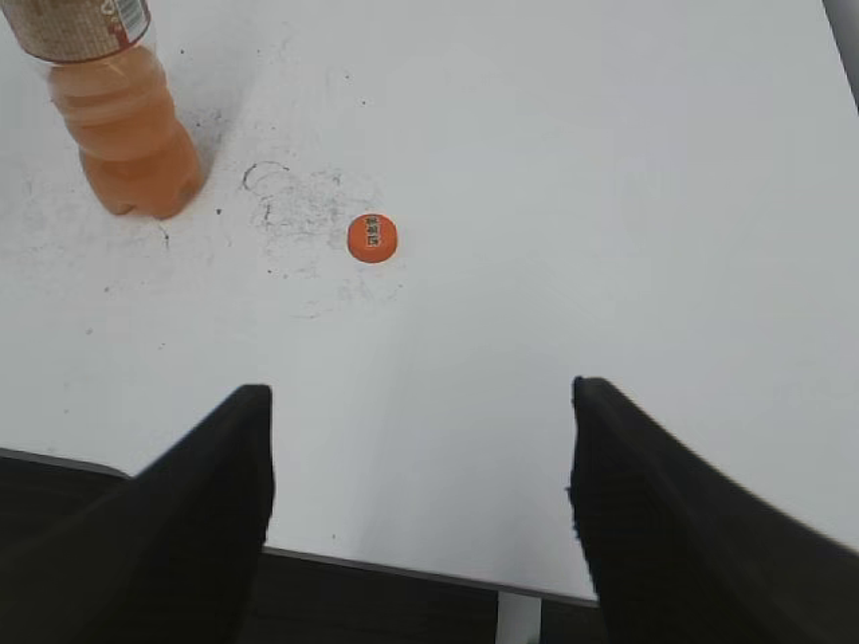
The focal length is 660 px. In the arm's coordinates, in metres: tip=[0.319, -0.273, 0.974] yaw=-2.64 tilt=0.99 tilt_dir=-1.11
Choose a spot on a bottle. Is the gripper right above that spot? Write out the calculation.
Bottle: pixel (112, 97)
Going straight down, the gripper lands at: (394, 598)
Offset right in the image ≈ -0.139 m
Offset up in the image ≈ 0.210 m
Image right, in the arm's axes = (cos(yaw), sin(yaw)) = (cos(-2.64), sin(-2.64)) = (-0.877, -0.481)
Image up, in the arm's axes = (-sin(yaw), cos(yaw)) = (0.481, -0.877)
Move = offset right · image right + offset up · image up = -0.139 · (-0.877, -0.481) + 0.210 · (0.481, -0.877) = (0.223, -0.117) m
Goal = tip + move = (0.319, -0.273) + (0.223, -0.117) = (0.542, -0.390) m
Length of the move = √(0.223² + (-0.117)²) = 0.252 m
Lined up (within 0.02 m)? 0.252 ≥ 0.02, so no
